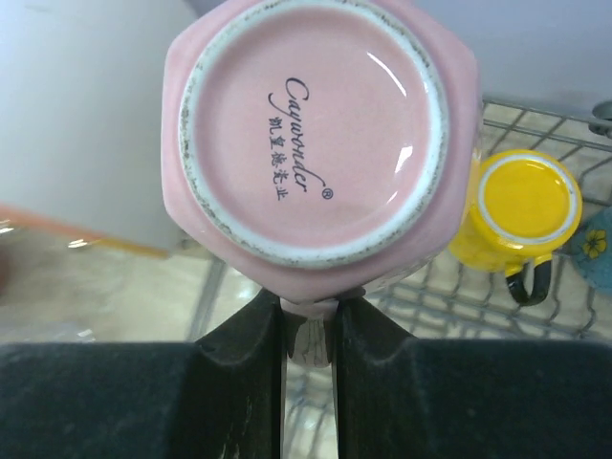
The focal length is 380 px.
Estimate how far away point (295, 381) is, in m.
0.362
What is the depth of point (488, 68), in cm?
30.7
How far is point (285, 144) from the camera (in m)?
0.067
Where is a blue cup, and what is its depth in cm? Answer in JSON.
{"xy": [589, 249], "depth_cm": 31.2}
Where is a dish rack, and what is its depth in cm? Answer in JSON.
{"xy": [449, 300], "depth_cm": 35.3}
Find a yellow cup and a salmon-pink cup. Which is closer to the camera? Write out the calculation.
Yellow cup: pixel (526, 210), depth: about 27.2 cm
Salmon-pink cup: pixel (321, 119), depth: about 6.6 cm
Depths: 6.6 < 27.2
Closer: salmon-pink cup
